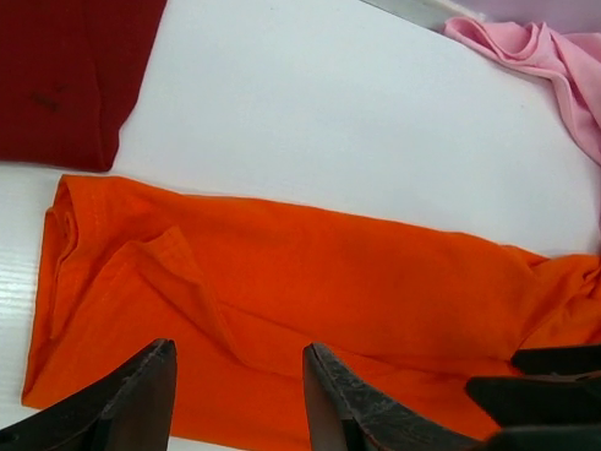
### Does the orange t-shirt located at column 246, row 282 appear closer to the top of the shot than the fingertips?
Yes.

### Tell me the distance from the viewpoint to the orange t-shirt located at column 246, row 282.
0.34 m.

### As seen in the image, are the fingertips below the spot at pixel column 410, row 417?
No.

